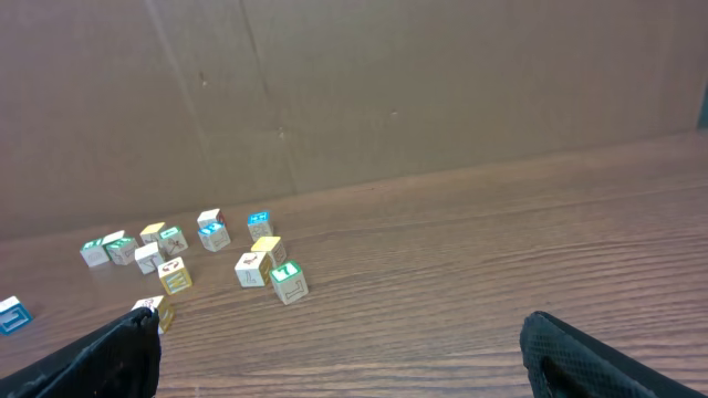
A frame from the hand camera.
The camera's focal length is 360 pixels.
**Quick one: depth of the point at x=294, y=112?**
Maybe 59.2 centimetres.

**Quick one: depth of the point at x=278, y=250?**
Maybe 45.1 centimetres.

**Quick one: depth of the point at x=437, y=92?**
Maybe 56.3 centimetres.

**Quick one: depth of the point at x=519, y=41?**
Maybe 52.4 centimetres.

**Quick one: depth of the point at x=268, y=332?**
Maybe 35.7 centimetres.

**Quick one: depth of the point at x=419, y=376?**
Maybe 28.0 centimetres.

